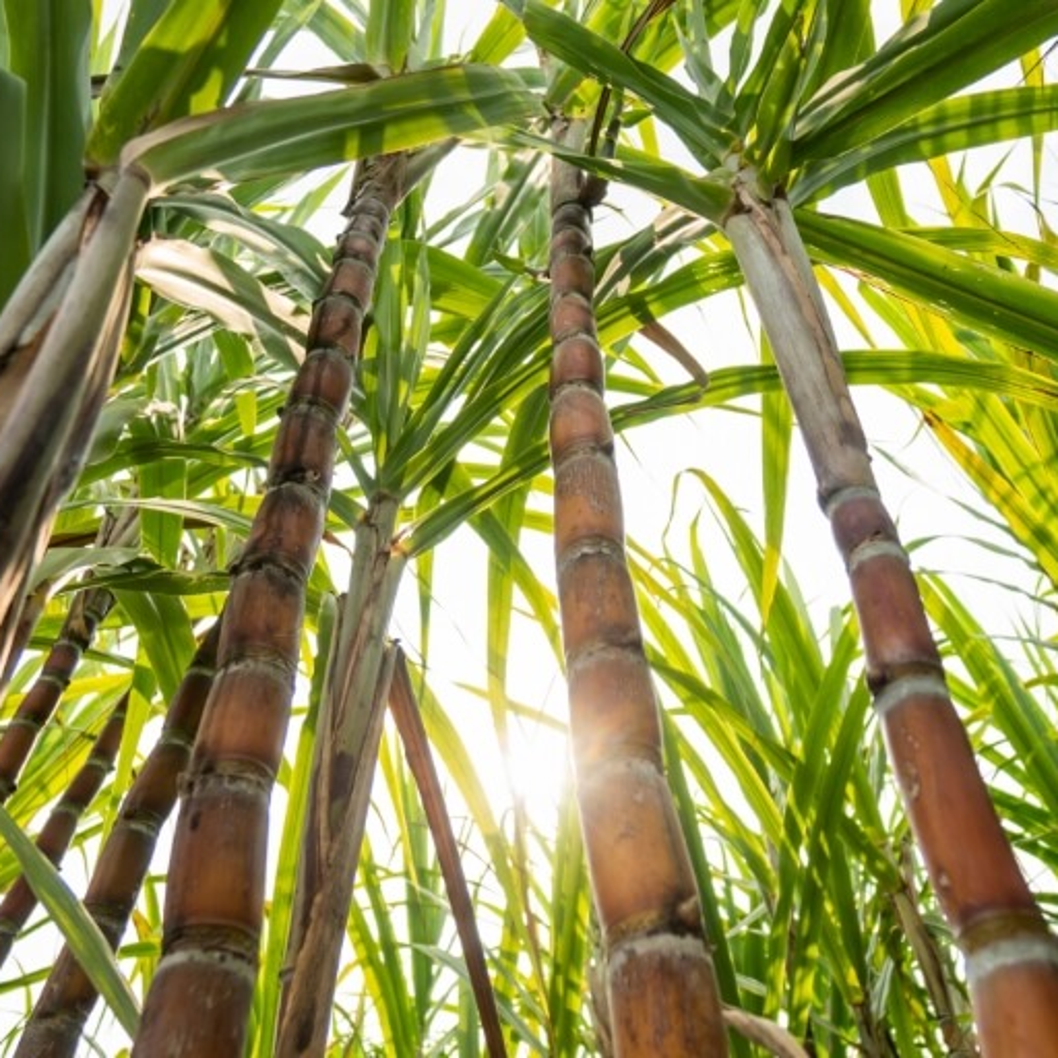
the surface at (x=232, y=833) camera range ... 119.1 centimeters
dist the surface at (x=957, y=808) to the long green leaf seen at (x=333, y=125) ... 98.1 centimeters
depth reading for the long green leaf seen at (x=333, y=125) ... 151.8 centimeters
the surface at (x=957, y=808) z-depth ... 102.2 centimeters
